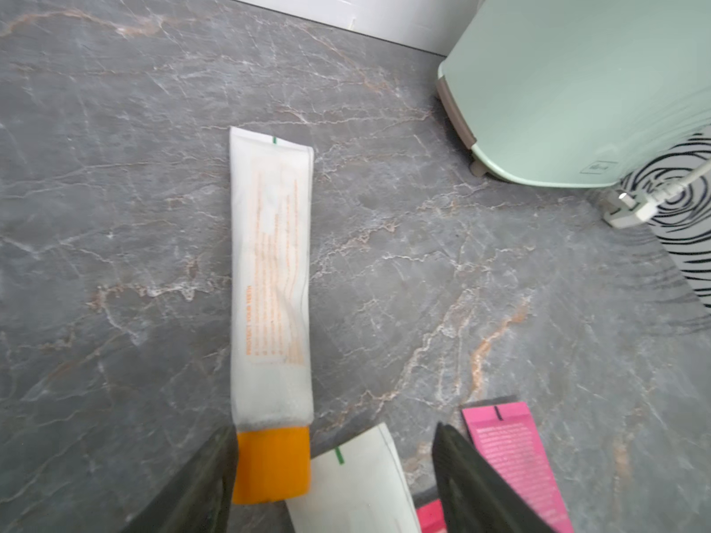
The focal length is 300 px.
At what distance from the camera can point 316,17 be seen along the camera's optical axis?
0.295 m

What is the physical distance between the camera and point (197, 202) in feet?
0.488

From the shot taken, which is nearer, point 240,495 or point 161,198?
point 240,495

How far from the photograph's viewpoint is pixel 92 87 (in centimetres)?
15.1

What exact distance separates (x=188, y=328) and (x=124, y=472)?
0.050 meters

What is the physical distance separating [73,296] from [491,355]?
21.7 cm

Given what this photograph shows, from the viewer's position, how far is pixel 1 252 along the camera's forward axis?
0.106 metres

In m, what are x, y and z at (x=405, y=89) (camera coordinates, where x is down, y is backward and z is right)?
(-0.152, -0.281, 0.045)

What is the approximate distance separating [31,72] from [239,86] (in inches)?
4.12

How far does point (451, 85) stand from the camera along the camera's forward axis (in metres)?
0.261

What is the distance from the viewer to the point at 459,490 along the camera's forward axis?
0.078m

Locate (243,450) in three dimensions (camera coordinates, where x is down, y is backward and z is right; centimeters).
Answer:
(5.7, -9.7, -3.8)

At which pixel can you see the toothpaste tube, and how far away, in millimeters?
(269, 276), 128 millimeters

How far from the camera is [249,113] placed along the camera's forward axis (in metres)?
0.190

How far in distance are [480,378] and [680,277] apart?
1.096ft

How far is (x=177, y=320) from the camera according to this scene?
0.403 feet

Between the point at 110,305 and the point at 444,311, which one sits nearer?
the point at 110,305

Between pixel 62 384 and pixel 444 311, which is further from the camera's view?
pixel 444 311
